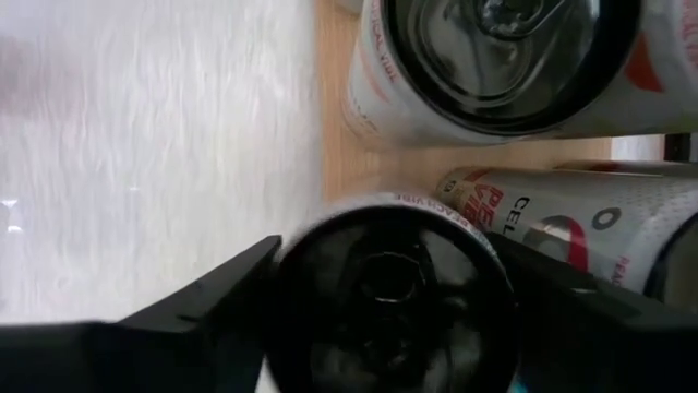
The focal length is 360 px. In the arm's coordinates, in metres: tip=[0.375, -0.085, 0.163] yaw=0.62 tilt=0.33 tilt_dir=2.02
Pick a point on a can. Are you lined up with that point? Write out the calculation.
Can: pixel (388, 265)
Where the gripper would land: (382, 256)
Gap right in the image ≈ -0.004 m
Gap up in the image ≈ 0.005 m, ignoring height (the point only appears below the landing spot because of the viewpoint)
Image right, in the arm's axes = (cos(yaw), sin(yaw)) = (cos(0.62), sin(0.62)) = (0.814, 0.581)
Image up, in the arm's axes = (-sin(yaw), cos(yaw)) = (-0.581, 0.814)
Move = gap right · image right + gap up · image up = -0.004 · (0.814, 0.581) + 0.005 · (-0.581, 0.814) = (-0.006, 0.002) m
New position = tip + move = (0.375, -0.085) + (-0.006, 0.002) = (0.369, -0.083) m
Distance to move = √((-0.006)² + 0.002²) = 0.006 m
Lined up (within 0.02 m)? 0.006 < 0.02, so yes
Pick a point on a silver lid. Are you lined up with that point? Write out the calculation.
Silver lid: pixel (500, 48)
Where the gripper would land: (382, 256)
Gap right in the image ≈ 0.017 m
Gap up in the image ≈ 0.050 m
Image right, in the arm's axes = (cos(yaw), sin(yaw)) = (cos(0.62), sin(0.62)) = (0.814, 0.581)
Image up, in the arm's axes = (-sin(yaw), cos(yaw)) = (-0.581, 0.814)
Move = gap right · image right + gap up · image up = 0.017 · (0.814, 0.581) + 0.050 · (-0.581, 0.814) = (-0.015, 0.051) m
New position = tip + move = (0.375, -0.085) + (-0.015, 0.051) = (0.360, -0.034) m
Distance to move = √((-0.015)² + 0.051²) = 0.053 m
Lined up (within 0.02 m)? 0.053 ≥ 0.02, so no
